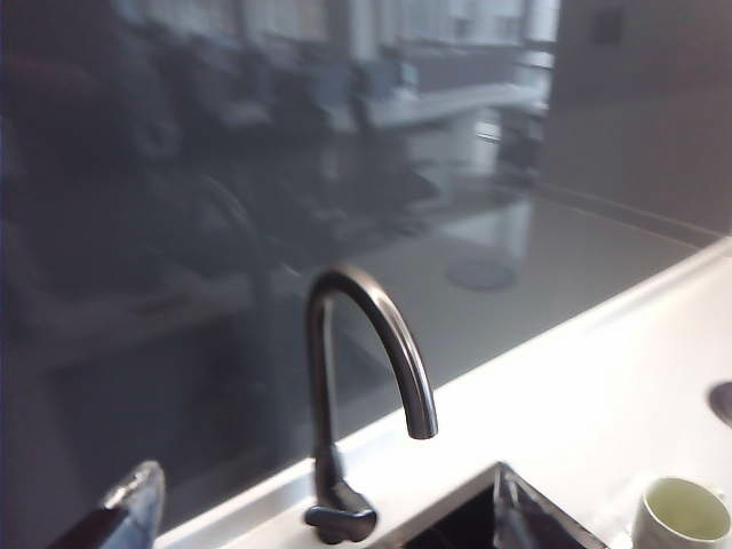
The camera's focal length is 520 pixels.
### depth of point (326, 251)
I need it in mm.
597 mm

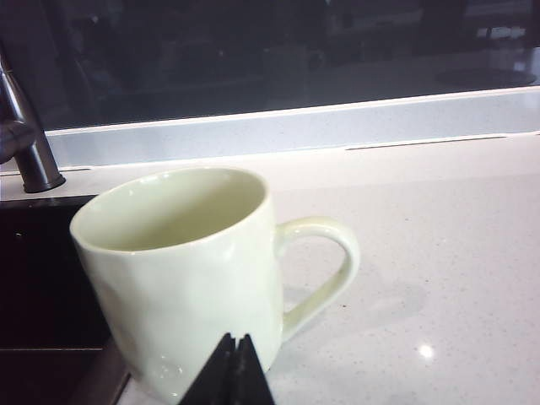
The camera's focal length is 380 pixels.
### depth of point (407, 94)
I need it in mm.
482 mm

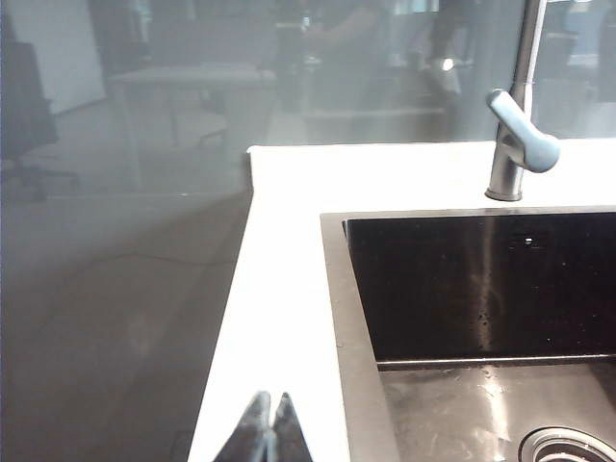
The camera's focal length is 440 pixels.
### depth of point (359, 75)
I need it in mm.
583 mm

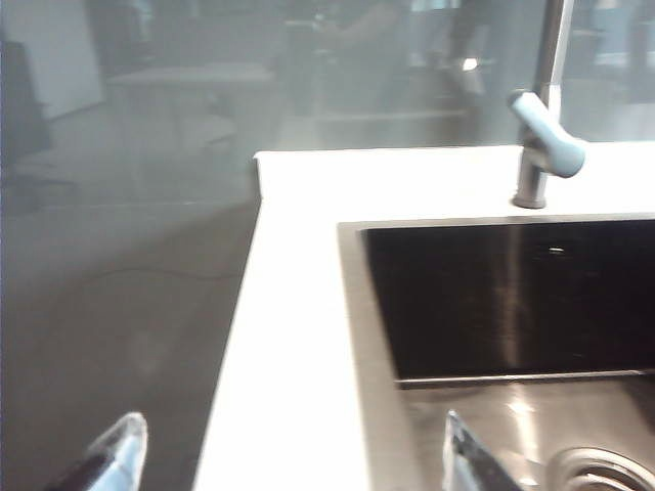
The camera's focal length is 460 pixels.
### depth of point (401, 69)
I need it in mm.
580 mm

